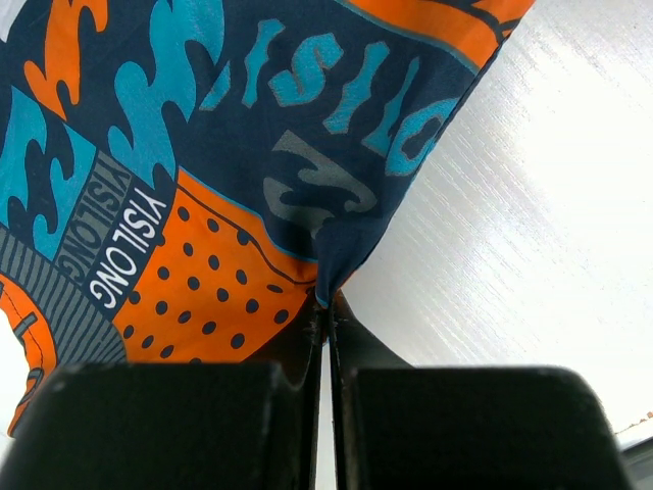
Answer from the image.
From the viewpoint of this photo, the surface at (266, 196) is 145 millimetres away.
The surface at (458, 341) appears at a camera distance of 160 millimetres.
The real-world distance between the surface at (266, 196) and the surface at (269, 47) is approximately 50 millimetres.
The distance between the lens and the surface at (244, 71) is 136 millimetres.
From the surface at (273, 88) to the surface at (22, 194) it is 126 millimetres.
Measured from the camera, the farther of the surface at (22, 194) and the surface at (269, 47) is the surface at (22, 194).
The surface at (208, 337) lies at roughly 171 millimetres from the camera.
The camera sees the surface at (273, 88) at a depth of 134 millimetres.
